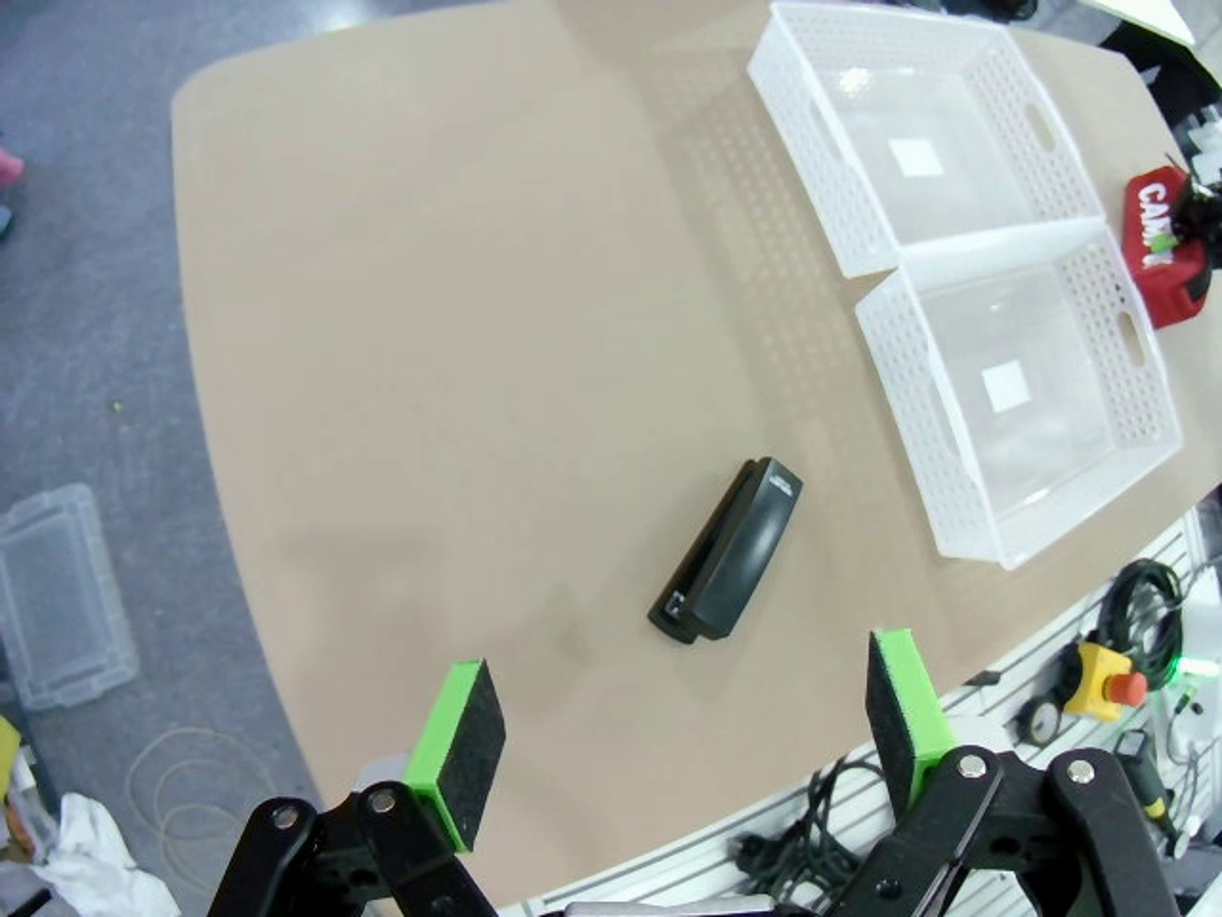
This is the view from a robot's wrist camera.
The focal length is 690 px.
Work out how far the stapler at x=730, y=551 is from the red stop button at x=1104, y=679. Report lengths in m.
0.56 m.
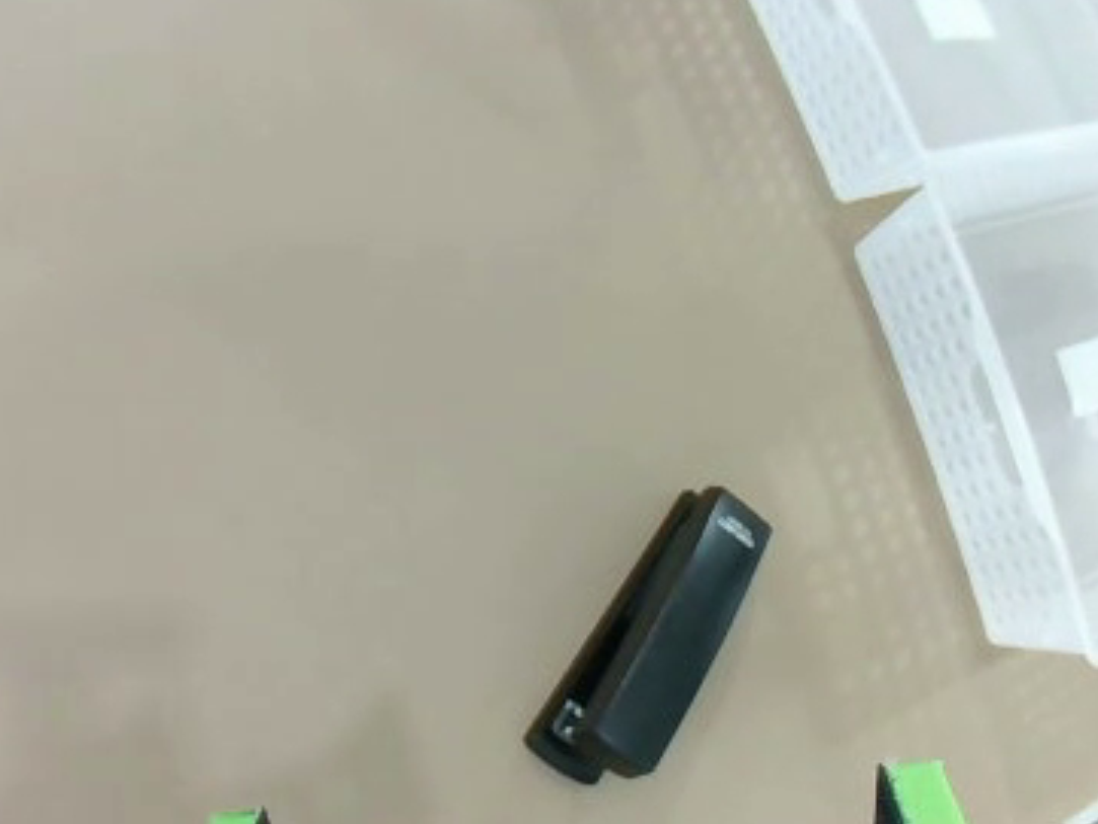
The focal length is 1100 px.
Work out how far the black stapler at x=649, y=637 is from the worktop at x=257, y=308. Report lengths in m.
0.19 m.
